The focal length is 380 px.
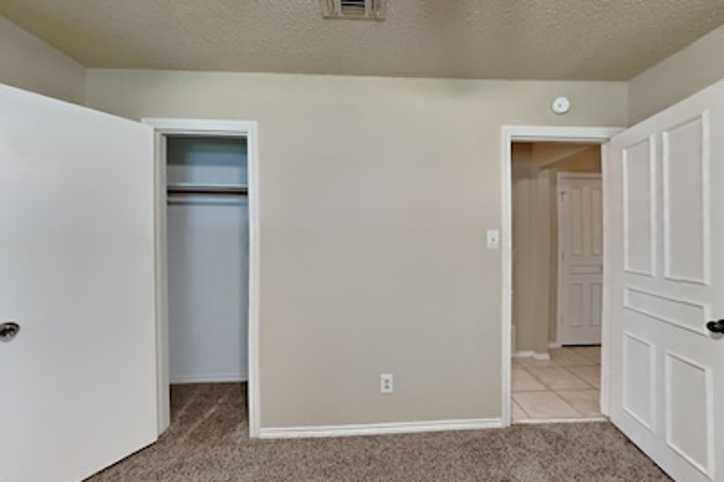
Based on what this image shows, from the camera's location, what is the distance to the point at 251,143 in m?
2.34

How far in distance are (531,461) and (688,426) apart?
751 mm

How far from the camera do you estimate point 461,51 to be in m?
2.01

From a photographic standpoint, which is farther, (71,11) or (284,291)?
(284,291)

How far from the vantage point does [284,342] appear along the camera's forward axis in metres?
2.38

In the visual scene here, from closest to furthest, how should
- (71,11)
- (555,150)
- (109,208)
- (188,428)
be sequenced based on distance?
(71,11) < (109,208) < (188,428) < (555,150)

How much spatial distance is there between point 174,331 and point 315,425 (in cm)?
162

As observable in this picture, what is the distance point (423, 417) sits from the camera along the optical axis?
240 centimetres

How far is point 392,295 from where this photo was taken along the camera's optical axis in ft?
7.87

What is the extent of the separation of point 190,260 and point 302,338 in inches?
58.2

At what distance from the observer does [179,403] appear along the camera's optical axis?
9.30ft

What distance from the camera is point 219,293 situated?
334 centimetres

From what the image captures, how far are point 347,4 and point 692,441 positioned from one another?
2.47m

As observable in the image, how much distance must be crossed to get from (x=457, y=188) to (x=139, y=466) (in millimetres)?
2346

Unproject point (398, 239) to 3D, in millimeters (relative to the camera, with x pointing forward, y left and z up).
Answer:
(2394, -236, 14)

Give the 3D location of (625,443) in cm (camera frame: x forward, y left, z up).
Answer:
(217, -154, -117)

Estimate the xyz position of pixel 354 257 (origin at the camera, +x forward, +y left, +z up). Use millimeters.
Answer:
(2385, 34, -98)

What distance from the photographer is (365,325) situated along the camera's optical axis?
94.3 inches

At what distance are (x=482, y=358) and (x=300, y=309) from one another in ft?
3.90

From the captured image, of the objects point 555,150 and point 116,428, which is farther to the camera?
point 555,150

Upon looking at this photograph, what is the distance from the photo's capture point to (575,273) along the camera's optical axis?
166 inches

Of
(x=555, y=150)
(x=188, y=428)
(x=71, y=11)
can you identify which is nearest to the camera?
(x=71, y=11)
